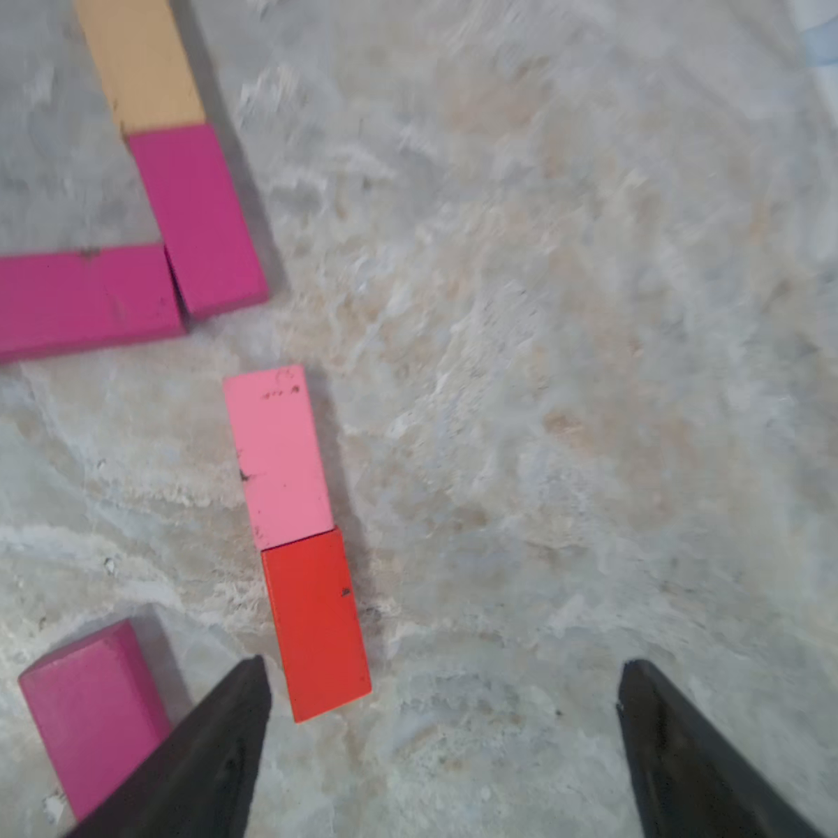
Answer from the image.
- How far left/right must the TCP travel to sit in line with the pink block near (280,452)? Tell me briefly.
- Around 6.7 cm left.
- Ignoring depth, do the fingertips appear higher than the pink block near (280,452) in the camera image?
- No.
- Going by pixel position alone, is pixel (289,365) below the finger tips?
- No.
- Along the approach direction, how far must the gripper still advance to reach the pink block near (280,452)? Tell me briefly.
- Approx. 9.3 cm.
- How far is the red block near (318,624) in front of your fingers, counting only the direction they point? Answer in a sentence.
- It's 6.6 cm.
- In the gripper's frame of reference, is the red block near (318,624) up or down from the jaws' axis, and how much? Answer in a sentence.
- It's 5.9 cm down in the gripper's frame.
